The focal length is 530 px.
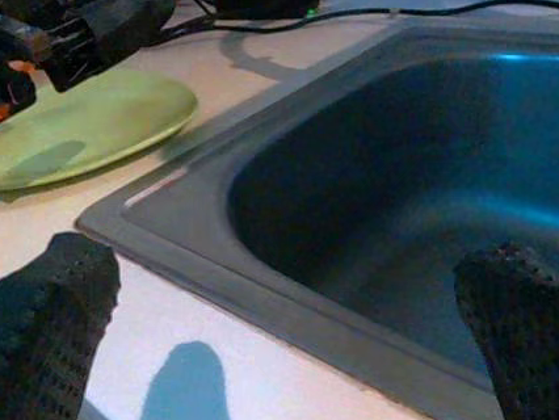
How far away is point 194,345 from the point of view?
219 mm

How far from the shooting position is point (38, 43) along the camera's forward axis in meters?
0.208

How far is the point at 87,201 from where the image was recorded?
33.0 cm

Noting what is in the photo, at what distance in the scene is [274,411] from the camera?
18.8 centimetres

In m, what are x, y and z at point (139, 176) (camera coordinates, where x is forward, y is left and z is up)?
(0.349, 0.095, 0.022)

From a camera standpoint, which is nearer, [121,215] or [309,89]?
[121,215]

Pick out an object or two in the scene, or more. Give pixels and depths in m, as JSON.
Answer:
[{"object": "plate", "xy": [59, 127], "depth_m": 0.447}]

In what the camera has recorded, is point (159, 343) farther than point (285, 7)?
No

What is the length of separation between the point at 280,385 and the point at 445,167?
379mm

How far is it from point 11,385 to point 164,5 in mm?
237

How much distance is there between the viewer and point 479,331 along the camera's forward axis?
0.096m

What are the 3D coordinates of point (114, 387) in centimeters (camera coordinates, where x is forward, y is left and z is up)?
(20.6, 6.6, -7.1)

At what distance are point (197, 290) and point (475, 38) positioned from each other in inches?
15.28

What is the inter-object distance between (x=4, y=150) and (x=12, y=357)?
415mm

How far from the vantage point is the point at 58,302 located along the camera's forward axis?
74 mm

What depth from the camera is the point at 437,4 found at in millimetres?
571

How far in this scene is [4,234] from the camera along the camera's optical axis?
1.020 ft

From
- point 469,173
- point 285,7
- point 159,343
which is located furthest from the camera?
point 285,7
